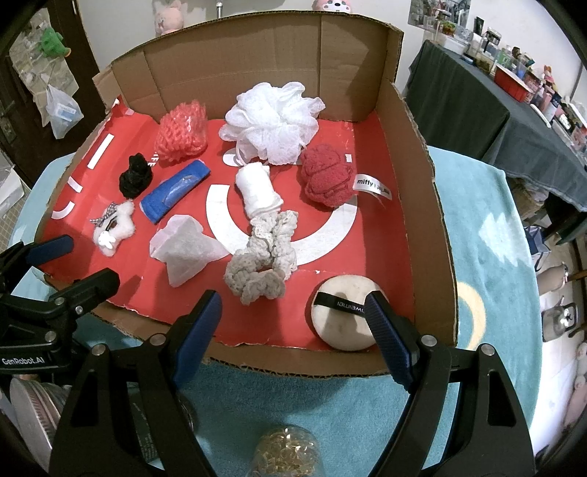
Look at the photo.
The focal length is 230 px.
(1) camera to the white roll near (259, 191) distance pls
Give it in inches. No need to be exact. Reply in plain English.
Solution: The camera is separated from the white roll near (259, 191) by 7 in.
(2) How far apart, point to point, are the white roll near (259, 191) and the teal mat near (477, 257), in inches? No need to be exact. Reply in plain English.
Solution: A string stretched from the white roll near (259, 191) to the teal mat near (477, 257) would measure 9 in.
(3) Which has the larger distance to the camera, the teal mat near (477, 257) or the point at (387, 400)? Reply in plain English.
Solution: Depth comparison of the teal mat near (477, 257) and the point at (387, 400): the farther is the teal mat near (477, 257).
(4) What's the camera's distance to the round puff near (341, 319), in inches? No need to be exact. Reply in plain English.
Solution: Judging by eye, the round puff near (341, 319) is 5 in from the camera.
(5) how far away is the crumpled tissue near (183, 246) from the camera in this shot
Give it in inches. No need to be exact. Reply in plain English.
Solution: Seen from the camera, the crumpled tissue near (183, 246) lies at a depth of 6 in.
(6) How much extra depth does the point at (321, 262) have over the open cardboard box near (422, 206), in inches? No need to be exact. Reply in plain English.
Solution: From the viewpoint, the point at (321, 262) is farther than the open cardboard box near (422, 206) by approximately 2 in.
